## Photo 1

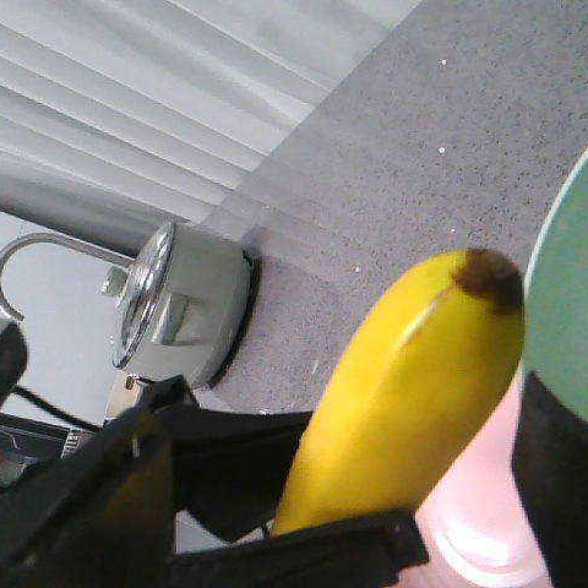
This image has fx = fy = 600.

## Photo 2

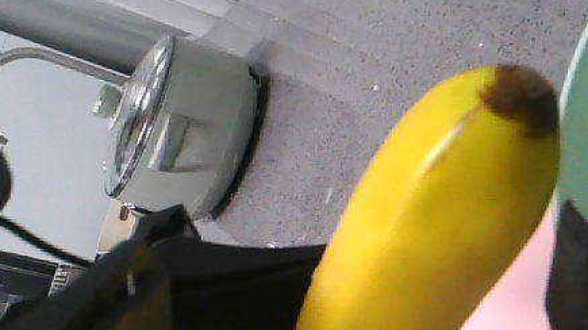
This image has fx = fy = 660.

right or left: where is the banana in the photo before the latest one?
right
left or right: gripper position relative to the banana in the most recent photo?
left
